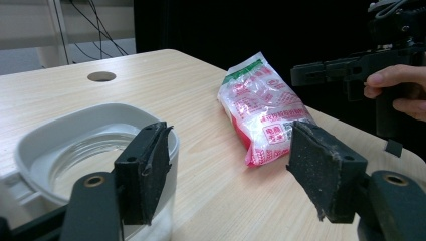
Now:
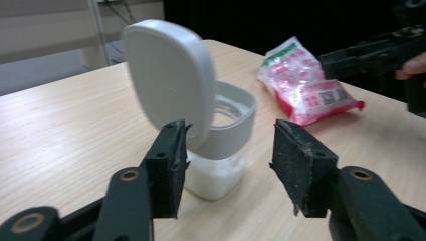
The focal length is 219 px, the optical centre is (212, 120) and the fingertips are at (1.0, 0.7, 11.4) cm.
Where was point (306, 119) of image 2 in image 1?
[266, 157]
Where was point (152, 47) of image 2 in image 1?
out of view
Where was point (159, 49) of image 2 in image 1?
out of view
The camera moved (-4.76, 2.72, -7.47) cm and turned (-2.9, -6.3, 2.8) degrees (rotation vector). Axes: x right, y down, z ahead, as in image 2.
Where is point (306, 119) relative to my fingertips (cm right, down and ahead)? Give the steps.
Match in image 1: (266, 157)
Lens distortion: small
With the camera's turn undone = (266, 157) rotated by (2.9, 6.3, -2.8) degrees = (293, 143)
Shift in y = 143 - 119 = 24 px
Pixels from centre = 143 - 120 = 23 px
Depth = (focal length * move down - pixels from centre * move ahead) / shift = (219 * 2.72 - 23 * (-7.47)) / 24 = (595.68 - (-171.81)) / 24 = 767.49 / 24 = 32.0 cm
Right of the camera = (x - centre x) * depth / focal length = (306 - 212) * 32.0 / 219 = 13.7 cm
Down from the camera = (y - centre y) * depth / focal length = (119 - 120) * 32.0 / 219 = -0.1 cm
From the fingertips = (right, down, depth) - fingertips = (13.7, -0.1, 32.0) - (1.0, 0.7, 11.4) = (12.7, -0.8, 20.6) cm
Between the fingers? no
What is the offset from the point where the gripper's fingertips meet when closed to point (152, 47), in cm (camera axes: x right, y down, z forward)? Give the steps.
Match in image 1: out of view, so can't triangulate
Estimated depth ~ 13.1 cm
Right of the camera = (x - centre x) * depth / focal length = (152 - 212) * 13.1 / 219 = -3.6 cm
Down from the camera = (y - centre y) * depth / focal length = (47 - 120) * 13.1 / 219 = -4.4 cm
From the fingertips = (right, down, depth) - fingertips = (-3.6, -4.4, 13.1) - (1.0, 0.7, 11.4) = (-4.6, -5.1, 1.7) cm
Between the fingers? no
